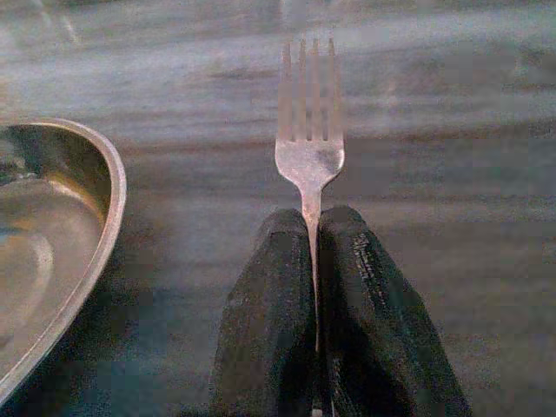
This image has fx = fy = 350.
Input: What is the distance between the camera and the fork at (310, 148) (mm)?
Output: It's 128 millimetres away.
Input: Depth estimate for the surface at (480, 223), please. In mm, please.
Output: It's roughly 129 millimetres from the lens.
Input: Need depth of the surface at (475, 36) from the camera. In mm, please.
Output: Close to 221 millimetres.
Input: Where along the depth axis is the surface at (319, 110), counting from the camera (mm)?
Output: Approximately 142 millimetres.
Input: i need the depth for the surface at (240, 41)
In mm, please.
Output: I'd estimate 265 millimetres.
Input: Depth order question: does the surface at (25, 54) come after the surface at (493, 168) going away from the camera? (Y/N)
Output: Y.
